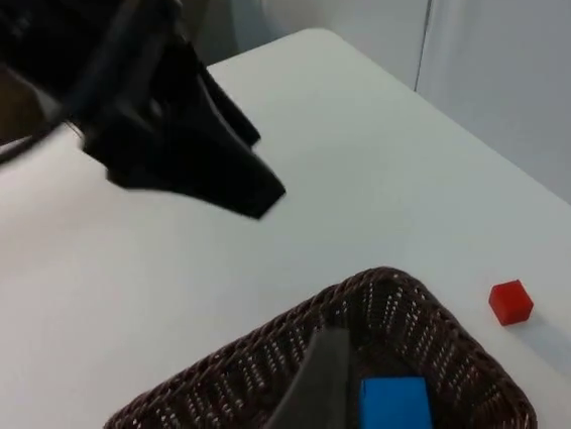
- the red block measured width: 1.5 inches
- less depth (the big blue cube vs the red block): the big blue cube
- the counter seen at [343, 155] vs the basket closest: the basket
